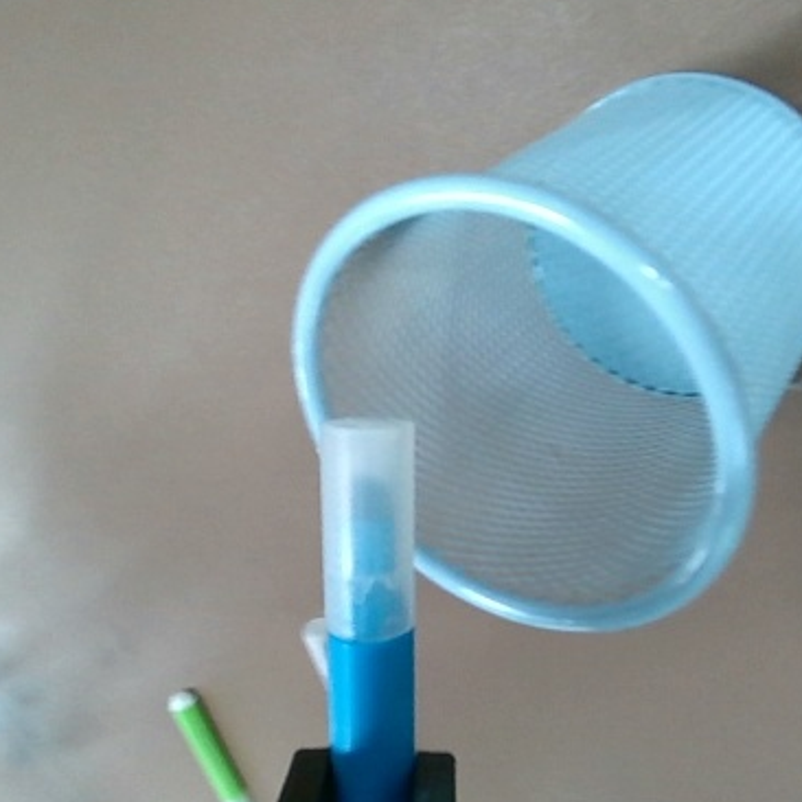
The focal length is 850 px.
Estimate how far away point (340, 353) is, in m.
0.18
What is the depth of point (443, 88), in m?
0.23
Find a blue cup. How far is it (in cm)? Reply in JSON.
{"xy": [726, 220], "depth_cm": 14.5}
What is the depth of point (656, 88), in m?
0.19
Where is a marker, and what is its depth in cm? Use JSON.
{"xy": [373, 691], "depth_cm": 14.1}
